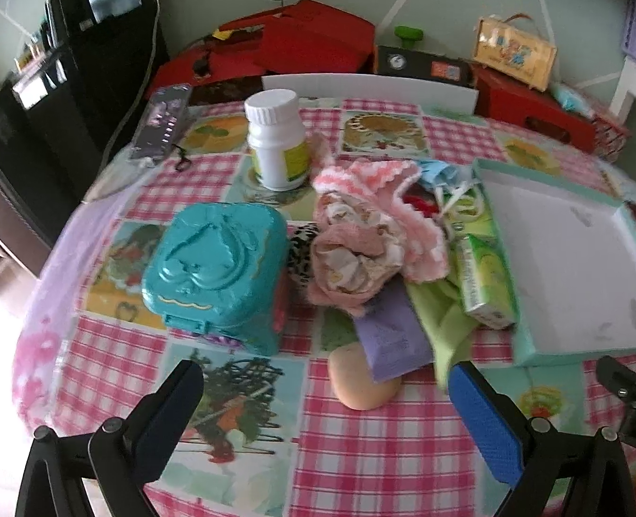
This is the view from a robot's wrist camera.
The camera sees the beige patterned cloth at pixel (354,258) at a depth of 18.2 cm.
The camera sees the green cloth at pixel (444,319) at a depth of 17.2 cm.
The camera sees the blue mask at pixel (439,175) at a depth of 23.8 cm.
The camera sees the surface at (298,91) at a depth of 48.8 cm.
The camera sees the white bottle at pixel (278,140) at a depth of 25.7 cm.
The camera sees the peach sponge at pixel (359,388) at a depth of 17.2 cm.
